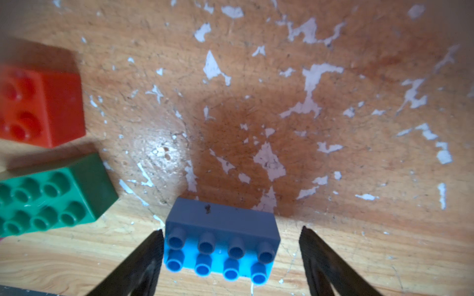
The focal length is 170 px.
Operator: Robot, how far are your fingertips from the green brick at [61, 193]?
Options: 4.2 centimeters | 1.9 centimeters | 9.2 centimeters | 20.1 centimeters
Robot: 9.2 centimeters
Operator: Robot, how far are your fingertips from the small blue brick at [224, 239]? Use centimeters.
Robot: 0.8 centimeters
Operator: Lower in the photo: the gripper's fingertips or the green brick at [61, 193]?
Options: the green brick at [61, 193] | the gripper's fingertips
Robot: the gripper's fingertips
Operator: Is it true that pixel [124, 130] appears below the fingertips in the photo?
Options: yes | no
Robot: no
